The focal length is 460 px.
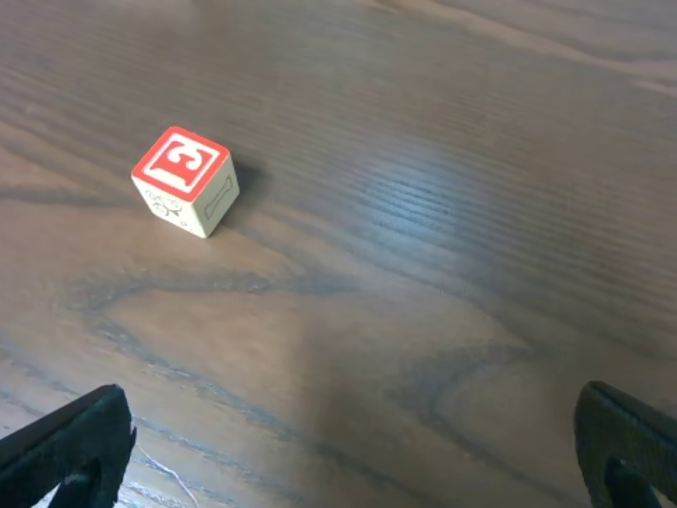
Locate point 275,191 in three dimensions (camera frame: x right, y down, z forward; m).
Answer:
(-0.030, -0.030, 0.218)

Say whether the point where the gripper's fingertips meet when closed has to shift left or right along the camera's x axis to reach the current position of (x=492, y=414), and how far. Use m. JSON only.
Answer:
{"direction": "right", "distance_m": 0.059}

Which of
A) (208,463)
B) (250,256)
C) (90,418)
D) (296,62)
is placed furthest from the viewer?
(296,62)

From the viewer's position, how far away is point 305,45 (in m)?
0.26

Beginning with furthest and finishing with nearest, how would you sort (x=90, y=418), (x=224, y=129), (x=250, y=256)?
1. (x=224, y=129)
2. (x=250, y=256)
3. (x=90, y=418)

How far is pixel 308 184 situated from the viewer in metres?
0.22

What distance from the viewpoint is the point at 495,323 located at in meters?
0.19

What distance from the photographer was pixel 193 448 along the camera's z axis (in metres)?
0.17

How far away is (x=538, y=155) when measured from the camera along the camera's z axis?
9.23 inches

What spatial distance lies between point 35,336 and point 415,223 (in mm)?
166

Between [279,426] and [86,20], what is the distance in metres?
0.25

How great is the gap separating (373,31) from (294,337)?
188mm

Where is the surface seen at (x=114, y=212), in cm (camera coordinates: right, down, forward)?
(-10.2, -1.9, 20.9)

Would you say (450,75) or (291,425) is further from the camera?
(450,75)

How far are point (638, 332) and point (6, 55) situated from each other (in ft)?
1.13

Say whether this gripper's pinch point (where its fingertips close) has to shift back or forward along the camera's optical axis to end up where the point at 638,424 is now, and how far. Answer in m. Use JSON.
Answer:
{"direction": "back", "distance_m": 0.022}

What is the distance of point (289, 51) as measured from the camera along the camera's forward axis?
258 mm

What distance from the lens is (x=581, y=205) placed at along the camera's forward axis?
22.2cm

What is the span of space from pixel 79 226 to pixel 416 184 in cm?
15.6

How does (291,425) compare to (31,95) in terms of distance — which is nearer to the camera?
(291,425)

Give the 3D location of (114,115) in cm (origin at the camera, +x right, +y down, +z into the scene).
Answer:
(-11.4, -7.1, 23.3)

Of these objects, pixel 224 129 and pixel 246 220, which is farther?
pixel 224 129

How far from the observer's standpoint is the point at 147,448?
16.8cm

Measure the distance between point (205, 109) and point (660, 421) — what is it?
0.750 feet

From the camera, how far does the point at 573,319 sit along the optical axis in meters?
0.20

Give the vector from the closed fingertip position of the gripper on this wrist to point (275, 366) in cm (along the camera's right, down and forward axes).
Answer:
(-2.6, 1.0, 8.8)

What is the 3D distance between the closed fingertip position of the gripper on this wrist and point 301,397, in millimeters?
87
